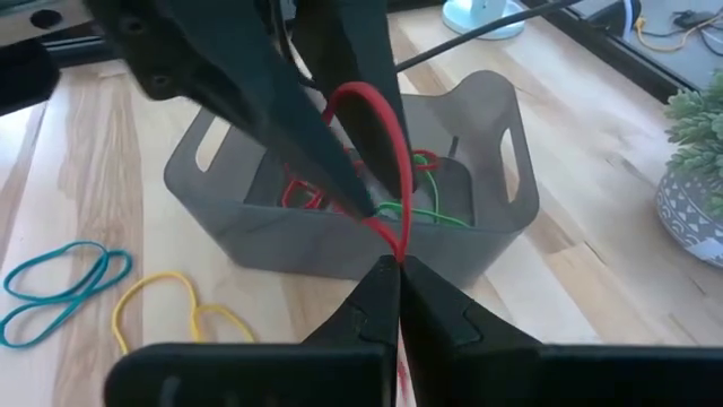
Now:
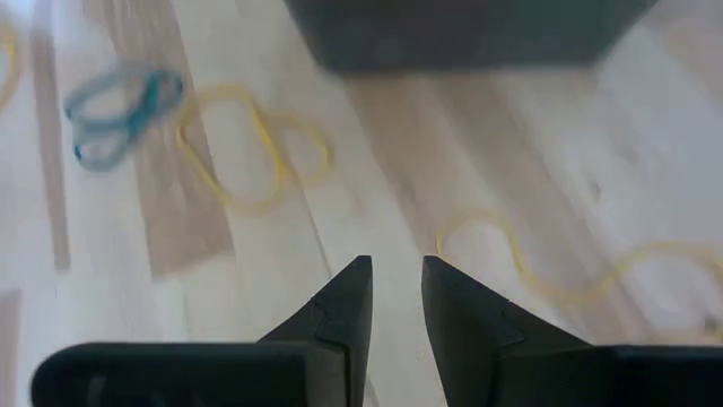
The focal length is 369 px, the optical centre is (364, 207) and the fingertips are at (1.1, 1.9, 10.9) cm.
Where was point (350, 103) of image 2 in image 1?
[283, 293]
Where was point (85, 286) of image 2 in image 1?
out of view
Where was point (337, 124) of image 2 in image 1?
[267, 318]
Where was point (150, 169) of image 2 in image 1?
[75, 352]
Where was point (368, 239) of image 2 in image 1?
out of view
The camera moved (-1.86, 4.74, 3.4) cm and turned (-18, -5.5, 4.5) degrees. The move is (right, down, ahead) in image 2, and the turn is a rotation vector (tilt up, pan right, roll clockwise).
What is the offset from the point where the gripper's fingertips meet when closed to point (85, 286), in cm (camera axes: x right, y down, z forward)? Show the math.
Same point in image 1: out of view, so can't triangulate
Depth ≈ 19.4 cm
Right of the camera ≈ -14.9 cm
Down from the camera ≈ 4.2 cm
Offset = (right, down, depth) − fingertips = (-14.9, 4.2, 19.4) − (1.1, 1.9, 10.9) = (-16.0, 2.3, 8.5) cm
Would the fingertips close on that exact spot? no
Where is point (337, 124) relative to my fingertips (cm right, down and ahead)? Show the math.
Same point in image 1: (267, 318)
Lens distortion: small
With the camera's turn undone = (267, 318) rotated by (18, 5.5, -4.5) degrees = (312, 203)
Disparity in y = 203 − 124 = 79 px
Pixels from centre = 203 − 207 = -4 px
Depth = (focal length × move down − pixels from centre × move ahead) / disparity = (369 × 4.74 − (-4) × 3.4) / 79 = (1749.06 − (-13.6)) / 79 = 1762.66 / 79 = 22.3 cm
Right of the camera = (x − centre x) × depth / focal length = (337 − 364) × 22.3 / 369 = -1.6 cm
Down from the camera = (y − centre y) × depth / focal length = (124 − 207) × 22.3 / 369 = -5.0 cm
Offset = (right, down, depth) − fingertips = (-1.6, -5.0, 22.3) − (1.1, 1.9, 10.9) = (-2.7, -6.9, 11.4) cm
Would the fingertips close on that exact spot? no
